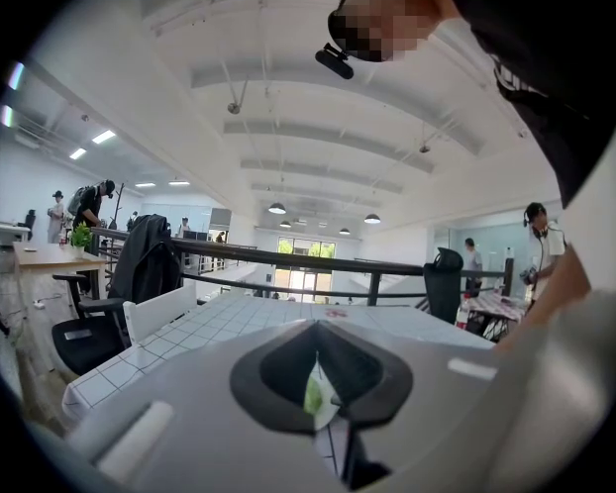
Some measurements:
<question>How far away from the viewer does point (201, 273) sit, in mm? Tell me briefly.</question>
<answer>The distance from the camera to point (201, 273) is 3189 mm.</answer>
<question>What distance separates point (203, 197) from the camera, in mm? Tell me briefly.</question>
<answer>Looking through the camera, point (203, 197) is about 4113 mm away.</answer>
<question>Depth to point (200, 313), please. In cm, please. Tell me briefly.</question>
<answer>The distance from the camera to point (200, 313) is 48.7 cm.</answer>
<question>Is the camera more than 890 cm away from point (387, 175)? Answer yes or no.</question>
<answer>no</answer>
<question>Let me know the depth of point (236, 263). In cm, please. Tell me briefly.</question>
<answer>Point (236, 263) sits 469.6 cm from the camera.</answer>
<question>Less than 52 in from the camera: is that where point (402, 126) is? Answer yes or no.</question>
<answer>no</answer>
